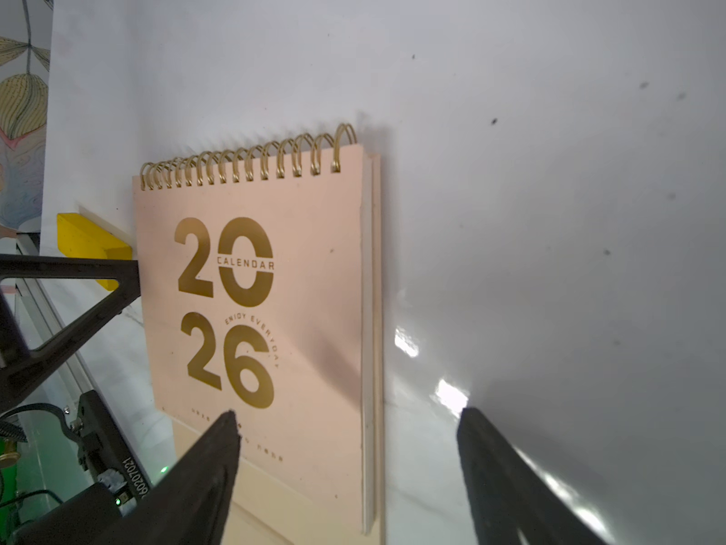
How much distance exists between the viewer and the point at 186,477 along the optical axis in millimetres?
68

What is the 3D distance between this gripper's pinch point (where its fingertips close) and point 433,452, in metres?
0.038

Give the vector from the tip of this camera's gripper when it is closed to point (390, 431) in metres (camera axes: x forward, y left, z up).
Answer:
(0.026, -0.015, -0.011)

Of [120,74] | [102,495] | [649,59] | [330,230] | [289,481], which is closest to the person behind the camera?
[649,59]

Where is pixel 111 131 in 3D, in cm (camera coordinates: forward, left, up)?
(19.1, 16.8, 8.8)

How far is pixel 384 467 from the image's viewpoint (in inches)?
4.98

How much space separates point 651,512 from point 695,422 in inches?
1.07

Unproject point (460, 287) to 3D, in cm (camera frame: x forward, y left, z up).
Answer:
(9.9, -3.1, -0.4)

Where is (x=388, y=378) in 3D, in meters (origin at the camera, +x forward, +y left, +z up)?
(0.119, -0.009, -0.038)

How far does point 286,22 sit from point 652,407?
0.537ft

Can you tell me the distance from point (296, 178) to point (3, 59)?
0.365 metres

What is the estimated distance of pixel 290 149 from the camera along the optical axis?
12.1 cm

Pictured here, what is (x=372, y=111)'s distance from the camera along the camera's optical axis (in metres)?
0.104

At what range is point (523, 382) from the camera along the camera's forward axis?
97 millimetres

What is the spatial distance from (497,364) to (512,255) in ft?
0.107

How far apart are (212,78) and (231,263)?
0.272ft

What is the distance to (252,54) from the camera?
124 millimetres

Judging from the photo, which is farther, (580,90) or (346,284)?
(346,284)

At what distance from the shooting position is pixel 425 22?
0.303 feet

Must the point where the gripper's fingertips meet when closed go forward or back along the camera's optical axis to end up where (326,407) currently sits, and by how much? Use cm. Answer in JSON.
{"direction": "forward", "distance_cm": 2.5}

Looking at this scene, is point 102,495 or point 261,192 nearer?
point 261,192

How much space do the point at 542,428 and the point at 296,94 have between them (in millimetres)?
137

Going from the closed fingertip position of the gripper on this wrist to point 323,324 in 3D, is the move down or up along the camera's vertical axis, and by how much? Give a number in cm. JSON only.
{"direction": "up", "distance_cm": 3.0}

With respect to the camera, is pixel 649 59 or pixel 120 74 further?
pixel 120 74

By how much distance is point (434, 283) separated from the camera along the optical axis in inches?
4.03

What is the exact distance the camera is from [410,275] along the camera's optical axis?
10.6cm

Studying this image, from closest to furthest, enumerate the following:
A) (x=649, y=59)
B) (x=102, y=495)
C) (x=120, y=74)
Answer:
(x=649, y=59) → (x=120, y=74) → (x=102, y=495)
